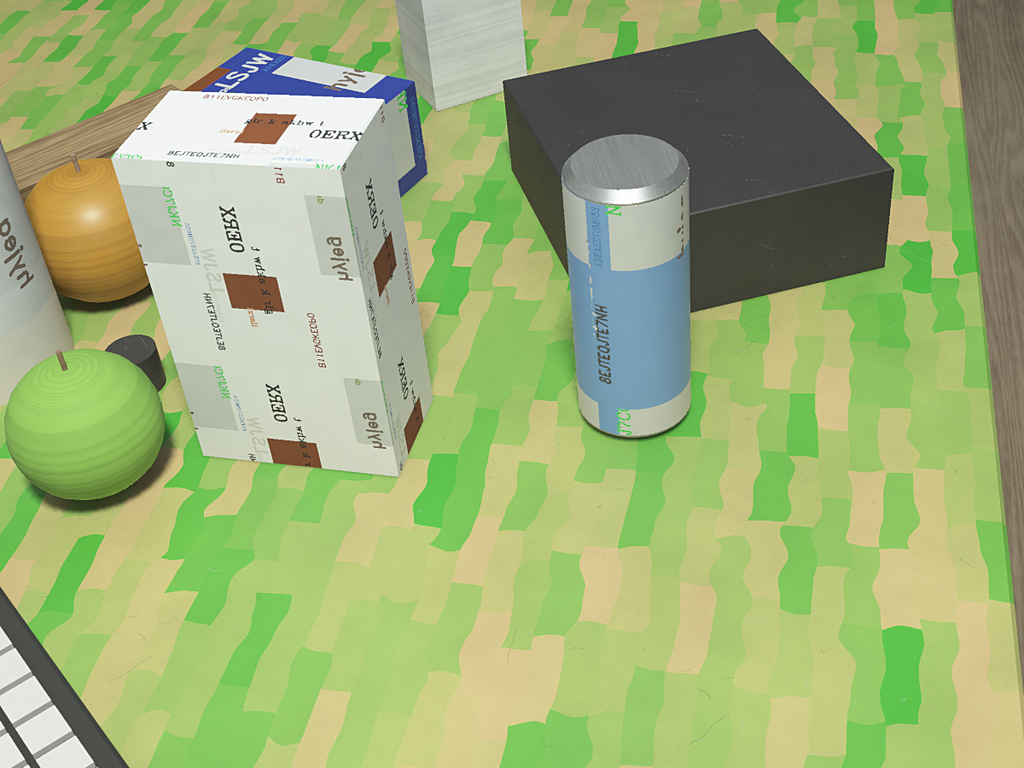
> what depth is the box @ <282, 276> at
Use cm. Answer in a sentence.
Looking through the camera, the box @ <282, 276> is about 57.5 cm away.
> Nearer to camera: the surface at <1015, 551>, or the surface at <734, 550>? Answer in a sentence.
From the camera's viewpoint, the closer of the surface at <1015, 551> and the surface at <734, 550> is the surface at <734, 550>.
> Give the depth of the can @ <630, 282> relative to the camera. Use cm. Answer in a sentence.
In camera coordinates, the can @ <630, 282> has a depth of 58.3 cm.
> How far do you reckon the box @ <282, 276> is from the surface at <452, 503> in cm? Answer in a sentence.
Going straight from the box @ <282, 276> to the surface at <452, 503> covers 12.8 cm.
